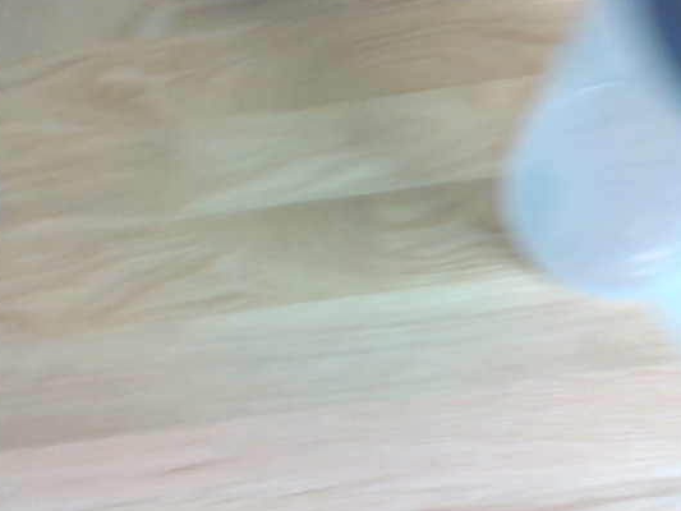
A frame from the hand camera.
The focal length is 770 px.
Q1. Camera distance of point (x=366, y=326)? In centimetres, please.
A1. 37.4 centimetres, roughly.

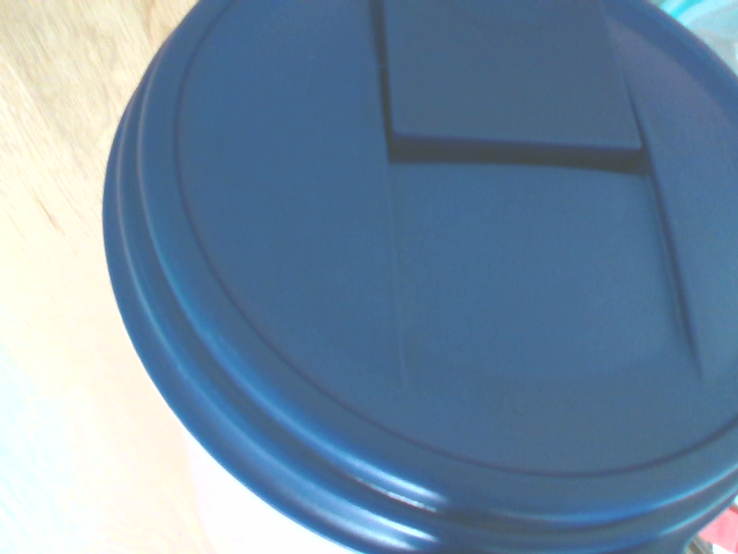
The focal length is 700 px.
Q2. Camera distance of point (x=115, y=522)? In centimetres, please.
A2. 45.7 centimetres, roughly.

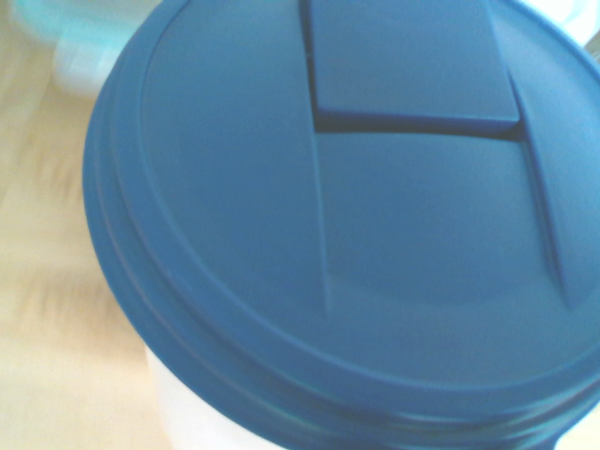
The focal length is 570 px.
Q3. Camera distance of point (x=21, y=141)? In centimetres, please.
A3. 41.1 centimetres, roughly.

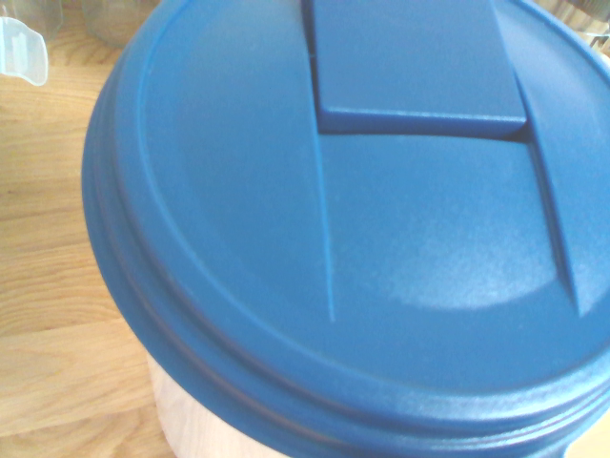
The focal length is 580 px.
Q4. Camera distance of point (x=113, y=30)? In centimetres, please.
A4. 43.2 centimetres, roughly.

